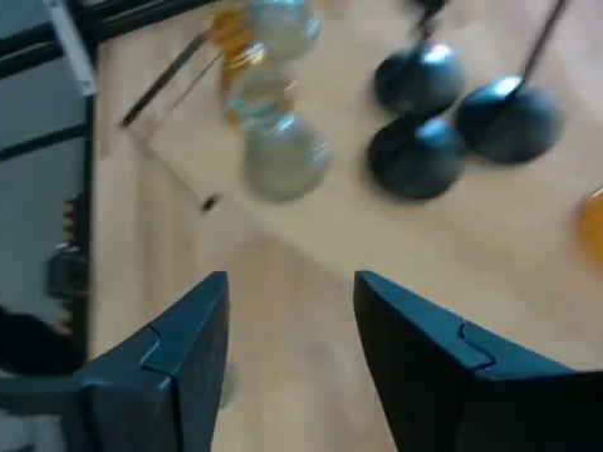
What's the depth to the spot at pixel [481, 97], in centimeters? 30.8
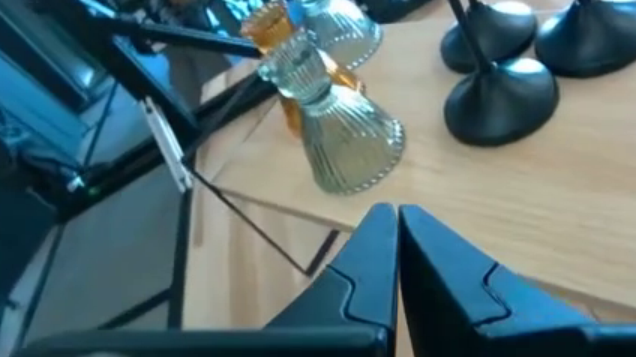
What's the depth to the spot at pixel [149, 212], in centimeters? 256.6
